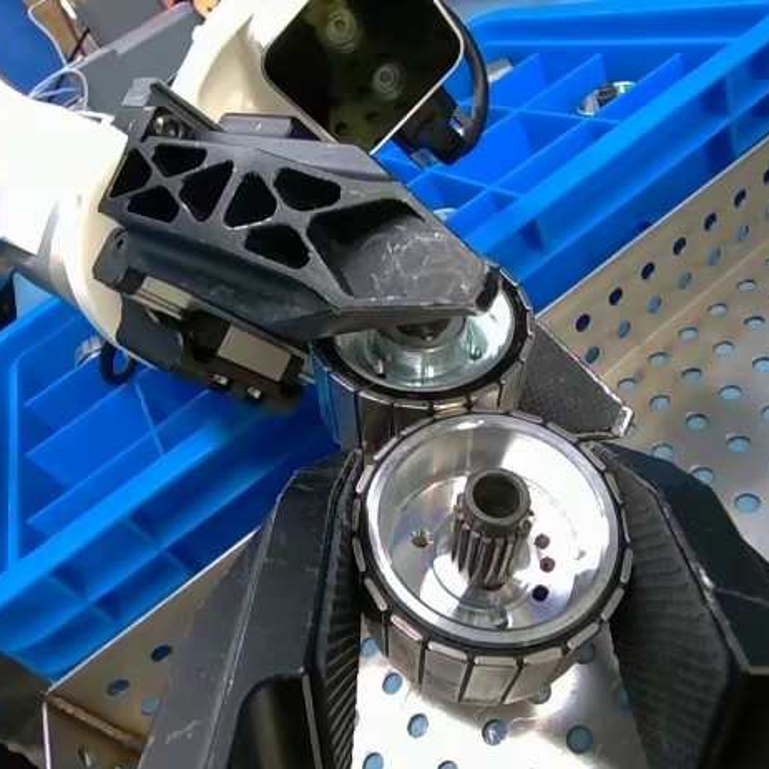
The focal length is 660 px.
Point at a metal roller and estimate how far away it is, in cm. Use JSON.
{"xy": [484, 557], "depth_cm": 7.9}
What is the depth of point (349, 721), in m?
0.077
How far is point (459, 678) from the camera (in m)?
0.081
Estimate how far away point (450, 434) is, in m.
0.095
